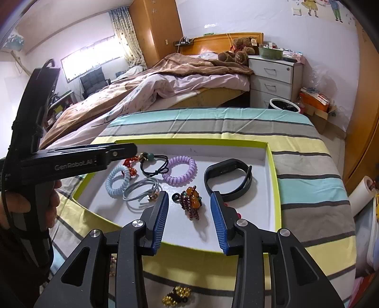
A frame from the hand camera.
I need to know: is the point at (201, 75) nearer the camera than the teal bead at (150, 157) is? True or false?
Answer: false
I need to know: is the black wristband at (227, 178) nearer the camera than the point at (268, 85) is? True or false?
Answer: true
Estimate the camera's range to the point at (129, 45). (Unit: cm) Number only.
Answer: 196.7
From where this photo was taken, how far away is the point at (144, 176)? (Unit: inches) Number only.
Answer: 8.9
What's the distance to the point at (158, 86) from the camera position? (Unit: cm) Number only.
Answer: 73.7
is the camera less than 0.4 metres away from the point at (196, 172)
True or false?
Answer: true
